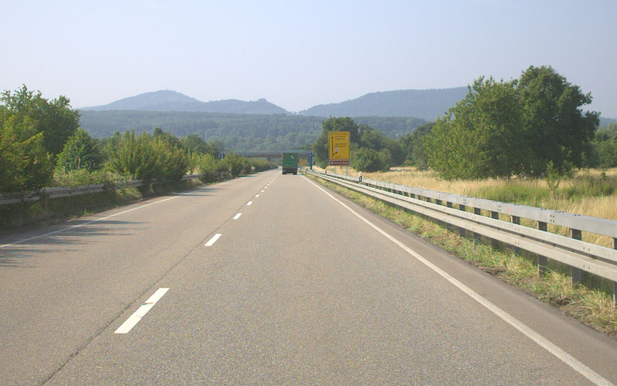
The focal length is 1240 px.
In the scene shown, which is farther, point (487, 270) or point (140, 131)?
point (140, 131)

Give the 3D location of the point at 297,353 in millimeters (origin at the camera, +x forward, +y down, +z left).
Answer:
(10010, 1286, 91)

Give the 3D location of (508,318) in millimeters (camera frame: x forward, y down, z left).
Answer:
(12536, 1251, -2018)

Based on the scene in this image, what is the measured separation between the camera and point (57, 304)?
13.2m

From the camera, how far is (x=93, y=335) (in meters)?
10.9

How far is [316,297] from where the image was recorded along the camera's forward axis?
47.0 ft

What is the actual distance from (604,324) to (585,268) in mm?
921

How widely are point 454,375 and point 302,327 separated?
277cm

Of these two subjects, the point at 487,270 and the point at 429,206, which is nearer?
the point at 487,270

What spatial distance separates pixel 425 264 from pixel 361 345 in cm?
876

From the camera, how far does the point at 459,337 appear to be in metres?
11.0

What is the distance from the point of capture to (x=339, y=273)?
17384 millimetres

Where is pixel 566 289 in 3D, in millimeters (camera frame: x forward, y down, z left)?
(15447, 1185, -3199)

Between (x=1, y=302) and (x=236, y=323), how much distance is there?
296cm

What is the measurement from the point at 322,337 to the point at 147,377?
8.22ft

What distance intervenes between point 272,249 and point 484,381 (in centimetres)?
1330

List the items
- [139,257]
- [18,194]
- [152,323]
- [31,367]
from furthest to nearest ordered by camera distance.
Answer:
[18,194] > [139,257] > [152,323] > [31,367]

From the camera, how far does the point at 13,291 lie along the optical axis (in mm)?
14358

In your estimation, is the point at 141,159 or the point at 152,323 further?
the point at 141,159

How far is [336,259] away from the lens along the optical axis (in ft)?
64.7

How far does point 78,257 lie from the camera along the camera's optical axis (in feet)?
64.4

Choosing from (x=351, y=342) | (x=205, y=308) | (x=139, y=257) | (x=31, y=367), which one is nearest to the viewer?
(x=31, y=367)

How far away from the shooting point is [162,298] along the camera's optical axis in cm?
1381
